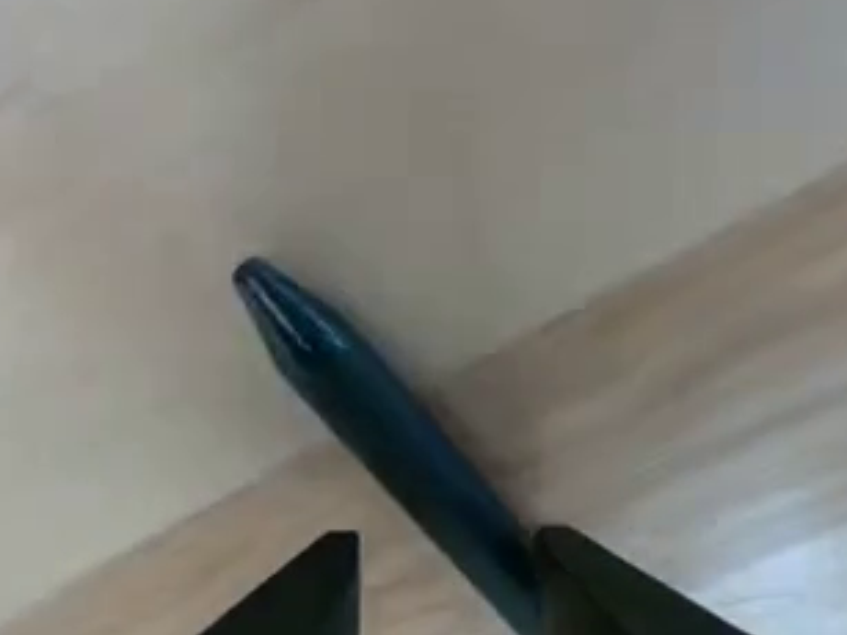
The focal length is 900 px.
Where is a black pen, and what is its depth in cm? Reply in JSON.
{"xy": [393, 423], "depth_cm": 10.3}
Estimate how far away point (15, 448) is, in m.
0.115
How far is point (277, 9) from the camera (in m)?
0.087
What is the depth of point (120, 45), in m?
0.089
